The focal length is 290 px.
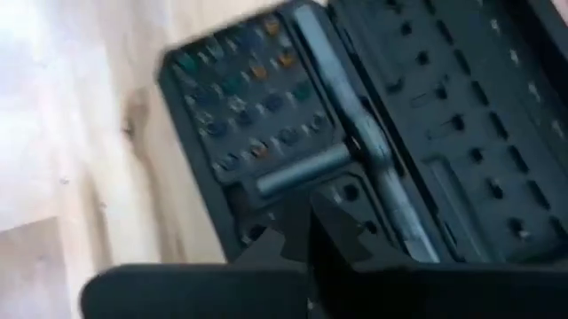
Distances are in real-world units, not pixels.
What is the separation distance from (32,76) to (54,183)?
0.226ft

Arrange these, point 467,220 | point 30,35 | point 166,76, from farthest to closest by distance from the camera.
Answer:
point 30,35 → point 166,76 → point 467,220

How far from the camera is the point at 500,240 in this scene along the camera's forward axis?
4.90 inches

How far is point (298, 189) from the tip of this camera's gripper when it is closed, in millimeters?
26

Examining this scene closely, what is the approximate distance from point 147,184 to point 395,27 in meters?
0.15

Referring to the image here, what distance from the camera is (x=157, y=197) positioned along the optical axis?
15.1 centimetres

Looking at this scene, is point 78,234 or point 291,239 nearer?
point 291,239

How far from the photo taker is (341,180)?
0.13m

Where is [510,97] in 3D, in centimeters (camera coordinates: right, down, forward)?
(10.8, -3.0, 13.6)

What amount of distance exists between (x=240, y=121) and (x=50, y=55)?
0.432 ft

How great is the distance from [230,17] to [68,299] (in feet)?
0.57

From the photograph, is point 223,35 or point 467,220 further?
point 223,35

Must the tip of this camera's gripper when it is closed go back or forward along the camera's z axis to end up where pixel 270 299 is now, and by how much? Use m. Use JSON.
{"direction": "back", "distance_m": 0.073}

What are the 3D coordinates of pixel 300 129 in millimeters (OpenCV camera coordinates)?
(8, -15, 140)

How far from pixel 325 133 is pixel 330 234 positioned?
0.07m

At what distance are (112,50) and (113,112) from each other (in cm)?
3.9

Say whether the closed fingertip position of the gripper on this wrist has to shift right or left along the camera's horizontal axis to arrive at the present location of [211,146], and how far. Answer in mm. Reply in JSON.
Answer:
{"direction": "left", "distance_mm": 46}

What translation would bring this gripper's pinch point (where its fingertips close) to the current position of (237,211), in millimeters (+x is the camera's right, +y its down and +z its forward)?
(-32, 5, 25)

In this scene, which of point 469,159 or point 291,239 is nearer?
point 291,239

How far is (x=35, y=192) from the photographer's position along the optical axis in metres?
0.16

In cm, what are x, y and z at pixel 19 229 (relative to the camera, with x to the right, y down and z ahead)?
(-14.1, 3.7, 15.3)

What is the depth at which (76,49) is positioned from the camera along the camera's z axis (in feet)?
0.57

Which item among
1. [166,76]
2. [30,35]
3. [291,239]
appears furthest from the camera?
[30,35]

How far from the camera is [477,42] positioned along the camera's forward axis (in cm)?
14.3

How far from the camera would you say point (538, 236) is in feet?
0.41

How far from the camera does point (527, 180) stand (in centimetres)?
12.7

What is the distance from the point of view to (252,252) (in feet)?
0.21
